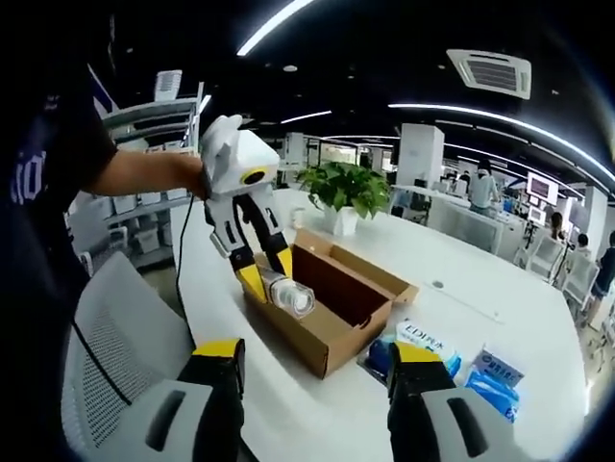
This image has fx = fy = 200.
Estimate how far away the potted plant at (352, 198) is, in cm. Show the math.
Actual size ≈ 24.4 cm
Edge pixels: (330, 163), (365, 218)
Size in the image = √((365 − 330)² + (218 − 163)²) = 65 px
Distance = focal length × actual size / size in the image = 200 × 24.4 / 65 = 75.1 cm
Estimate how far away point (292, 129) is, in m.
5.665
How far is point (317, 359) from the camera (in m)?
0.260
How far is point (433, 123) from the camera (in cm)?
409.0
